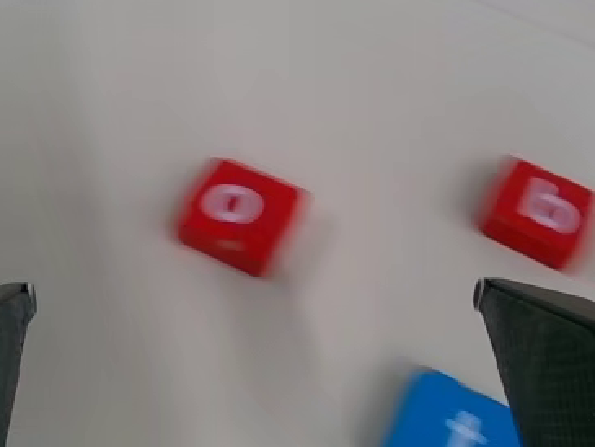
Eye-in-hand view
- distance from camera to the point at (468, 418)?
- 0.165 meters
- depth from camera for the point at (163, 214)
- 0.201 meters
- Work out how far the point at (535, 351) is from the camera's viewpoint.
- 0.090 meters
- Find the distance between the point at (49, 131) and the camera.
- 0.217 meters
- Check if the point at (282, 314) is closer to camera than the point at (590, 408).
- No
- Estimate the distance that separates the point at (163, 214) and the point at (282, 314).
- 0.050 meters
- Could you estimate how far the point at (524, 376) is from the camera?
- 0.094 meters
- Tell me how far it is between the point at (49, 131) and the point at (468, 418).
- 0.161 meters
